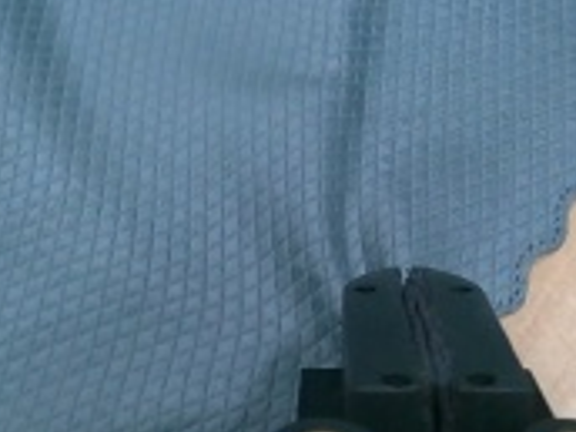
Query: Camera distance of the spot at (507, 75)?
(A) 20.9 centimetres
(B) 13.8 centimetres
Result: B
Query: Need the closer of the spot at (453, 413) and the spot at (28, 363) to the camera.
(A) the spot at (28, 363)
(B) the spot at (453, 413)
Result: B
Query: How far is the spot at (316, 216) from me, looking through this camera?
(A) 12.5 centimetres
(B) 6.1 centimetres
Result: A
